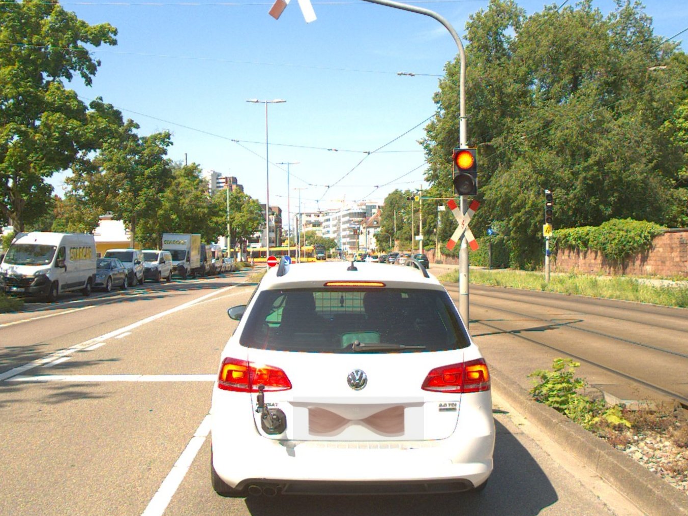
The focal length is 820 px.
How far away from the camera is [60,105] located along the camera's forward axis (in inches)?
1253

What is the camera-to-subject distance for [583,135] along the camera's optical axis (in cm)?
5069

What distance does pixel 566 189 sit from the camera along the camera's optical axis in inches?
2010

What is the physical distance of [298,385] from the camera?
183 inches

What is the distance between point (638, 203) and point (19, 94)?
132 ft

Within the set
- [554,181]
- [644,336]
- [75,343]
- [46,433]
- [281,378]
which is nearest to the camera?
[281,378]

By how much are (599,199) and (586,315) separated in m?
35.7

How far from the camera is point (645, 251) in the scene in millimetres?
37086

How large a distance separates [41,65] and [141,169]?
21417mm

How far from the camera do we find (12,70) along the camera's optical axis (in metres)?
31.4

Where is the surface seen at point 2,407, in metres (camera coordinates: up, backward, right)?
(-1.41, -8.09, -3.37)

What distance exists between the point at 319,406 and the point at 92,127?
99.0 feet

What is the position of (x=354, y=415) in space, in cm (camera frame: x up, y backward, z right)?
(-83, -454, 6)

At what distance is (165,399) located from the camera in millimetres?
8621

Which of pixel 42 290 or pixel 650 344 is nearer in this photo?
pixel 650 344

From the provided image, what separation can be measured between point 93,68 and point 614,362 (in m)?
29.5

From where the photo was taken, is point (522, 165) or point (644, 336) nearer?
point (644, 336)

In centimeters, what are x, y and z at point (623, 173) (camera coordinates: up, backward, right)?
(484, -4956, 1681)

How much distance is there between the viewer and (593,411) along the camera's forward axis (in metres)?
7.86

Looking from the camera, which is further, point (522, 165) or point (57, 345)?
point (522, 165)

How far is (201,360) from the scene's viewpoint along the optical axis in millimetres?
11790

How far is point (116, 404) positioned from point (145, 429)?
131cm

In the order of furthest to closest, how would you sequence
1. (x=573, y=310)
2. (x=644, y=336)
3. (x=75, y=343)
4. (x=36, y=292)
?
1. (x=36, y=292)
2. (x=573, y=310)
3. (x=75, y=343)
4. (x=644, y=336)
